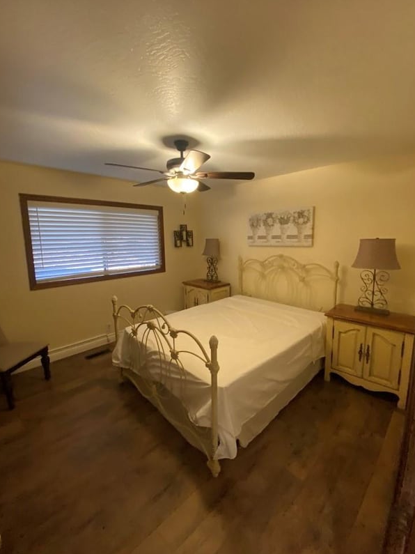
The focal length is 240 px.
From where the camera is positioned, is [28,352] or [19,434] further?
[28,352]

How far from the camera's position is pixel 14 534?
1.37 metres

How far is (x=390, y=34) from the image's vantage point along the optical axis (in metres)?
1.01

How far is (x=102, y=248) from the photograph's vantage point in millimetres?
3538

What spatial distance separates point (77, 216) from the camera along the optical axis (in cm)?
326

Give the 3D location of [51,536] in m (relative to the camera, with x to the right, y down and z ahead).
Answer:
(-0.84, 1.41, 1.36)

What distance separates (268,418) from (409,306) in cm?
189

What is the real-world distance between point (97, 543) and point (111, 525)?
0.30ft

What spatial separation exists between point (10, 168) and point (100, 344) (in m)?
2.45

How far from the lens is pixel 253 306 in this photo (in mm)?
3241

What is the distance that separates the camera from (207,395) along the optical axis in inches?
63.5

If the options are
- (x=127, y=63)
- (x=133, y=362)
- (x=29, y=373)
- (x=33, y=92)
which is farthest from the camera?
(x=29, y=373)

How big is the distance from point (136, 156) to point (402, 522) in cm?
301

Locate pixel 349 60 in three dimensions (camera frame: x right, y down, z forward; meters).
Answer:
(0.71, -1.08, 1.18)

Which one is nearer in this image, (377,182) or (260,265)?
(377,182)

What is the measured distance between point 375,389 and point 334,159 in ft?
7.98

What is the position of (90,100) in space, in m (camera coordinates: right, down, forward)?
(-0.74, -1.12, 1.54)

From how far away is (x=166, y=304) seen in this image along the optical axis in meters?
4.33

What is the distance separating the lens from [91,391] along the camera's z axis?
8.51 feet

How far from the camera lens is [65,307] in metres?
3.27

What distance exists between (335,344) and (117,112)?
283 cm

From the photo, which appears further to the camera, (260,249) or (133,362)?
(260,249)

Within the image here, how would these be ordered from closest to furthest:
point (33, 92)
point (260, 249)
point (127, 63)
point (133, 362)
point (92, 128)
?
point (127, 63)
point (33, 92)
point (92, 128)
point (133, 362)
point (260, 249)
